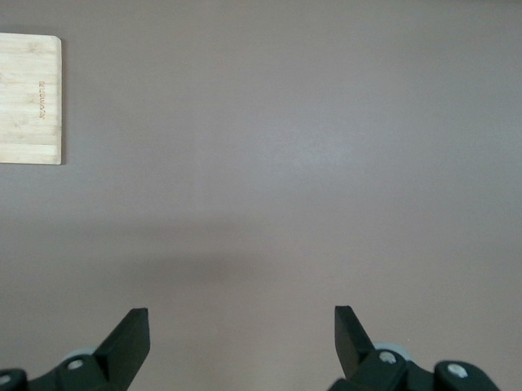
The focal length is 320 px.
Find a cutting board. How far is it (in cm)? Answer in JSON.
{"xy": [29, 57], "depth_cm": 58.3}
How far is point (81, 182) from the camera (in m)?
0.614
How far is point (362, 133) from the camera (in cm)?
61.7
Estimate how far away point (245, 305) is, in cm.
63.4
